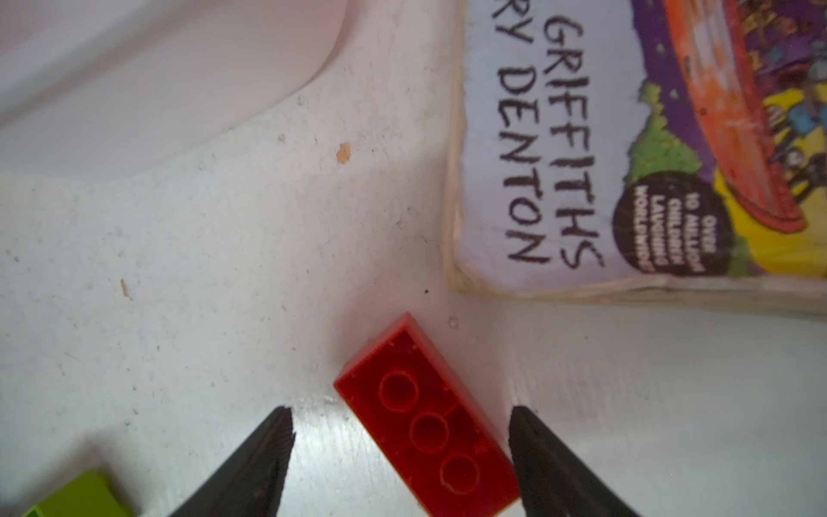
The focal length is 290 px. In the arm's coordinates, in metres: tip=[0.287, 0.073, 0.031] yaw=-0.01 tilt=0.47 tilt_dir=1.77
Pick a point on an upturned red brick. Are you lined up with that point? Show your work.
Upturned red brick: at (430, 431)
Going straight down, the gripper lands at: (395, 418)
Offset right in the picture ~ 0.011 m
Offset up in the picture ~ -0.004 m
Picture right, in the arm's axes = (cos(yaw), sin(yaw)) = (cos(-0.01), sin(-0.01)) = (1.000, -0.010)
Picture up, in the arm's axes = (-sin(yaw), cos(yaw)) = (0.010, 1.000)
Move = offset right * picture right + offset up * picture up = 0.011 * (1.000, -0.010) + (-0.004) * (0.010, 1.000) = (0.011, -0.004) m
New position = tip + move = (0.287, 0.073) + (0.011, -0.004) = (0.298, 0.069) m
Length of the move = sqrt(0.011**2 + (-0.004)**2) = 0.012 m
Lined up (within 0.02 m)? 0.012 < 0.02, so yes
